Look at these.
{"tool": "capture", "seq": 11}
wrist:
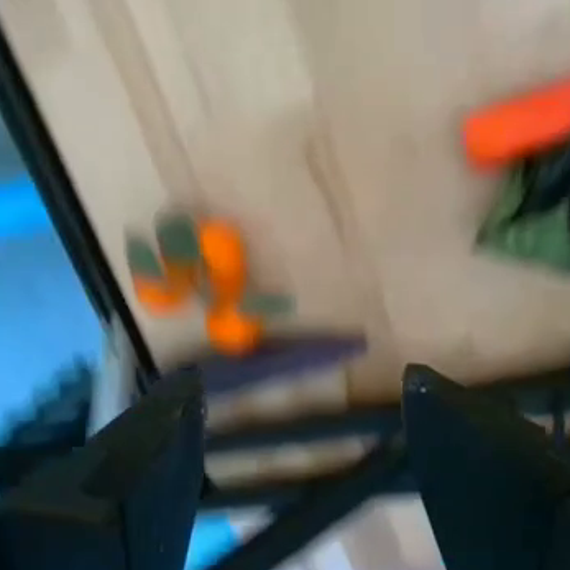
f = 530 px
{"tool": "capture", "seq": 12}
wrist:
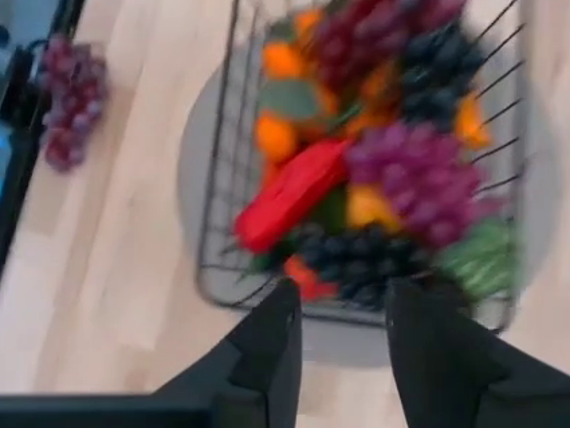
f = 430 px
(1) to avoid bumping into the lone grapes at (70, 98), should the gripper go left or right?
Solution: right
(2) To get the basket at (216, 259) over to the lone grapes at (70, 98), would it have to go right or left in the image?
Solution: left
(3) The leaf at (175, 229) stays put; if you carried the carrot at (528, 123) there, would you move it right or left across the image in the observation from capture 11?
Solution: left
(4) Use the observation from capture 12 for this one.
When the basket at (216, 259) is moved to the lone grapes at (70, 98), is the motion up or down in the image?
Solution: up
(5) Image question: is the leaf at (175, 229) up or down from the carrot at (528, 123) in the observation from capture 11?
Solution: down
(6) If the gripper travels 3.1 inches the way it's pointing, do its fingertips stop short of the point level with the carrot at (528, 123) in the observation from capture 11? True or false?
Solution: True.
